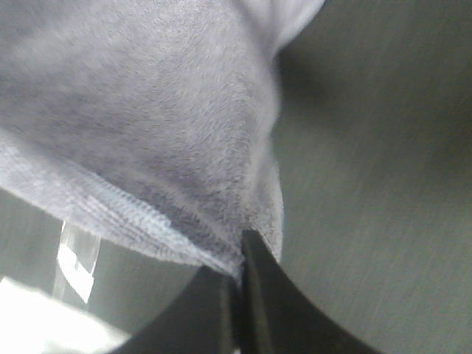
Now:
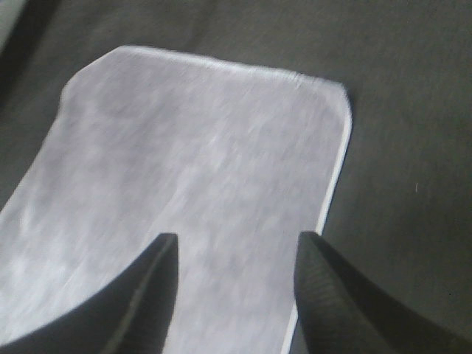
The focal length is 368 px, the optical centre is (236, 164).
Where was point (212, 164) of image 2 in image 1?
out of view
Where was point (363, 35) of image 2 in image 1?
out of view
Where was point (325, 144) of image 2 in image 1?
out of view
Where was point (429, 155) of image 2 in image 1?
out of view
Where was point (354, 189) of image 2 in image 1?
out of view
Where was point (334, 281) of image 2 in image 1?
on the gripper
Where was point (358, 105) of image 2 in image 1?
out of view
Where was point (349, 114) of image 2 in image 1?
out of view
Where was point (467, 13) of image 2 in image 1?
out of view
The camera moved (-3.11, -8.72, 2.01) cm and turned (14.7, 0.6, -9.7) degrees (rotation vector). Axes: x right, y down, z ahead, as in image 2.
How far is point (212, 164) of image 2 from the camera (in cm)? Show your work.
Same point in image 1: out of view, so can't triangulate
Depth ≈ 33.4 cm
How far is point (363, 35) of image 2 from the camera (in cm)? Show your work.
Same point in image 1: out of view, so can't triangulate
Depth ≈ 31.7 cm
